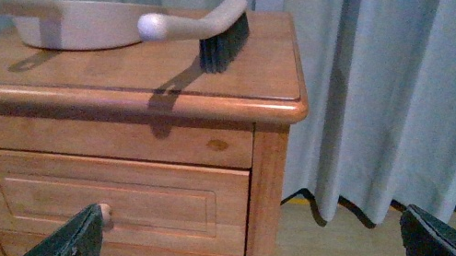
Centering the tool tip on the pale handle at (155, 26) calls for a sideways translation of 5.5 cm left.
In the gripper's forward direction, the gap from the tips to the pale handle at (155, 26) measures 19.2 cm.
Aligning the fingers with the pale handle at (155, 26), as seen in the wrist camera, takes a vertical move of 0.6 cm up.
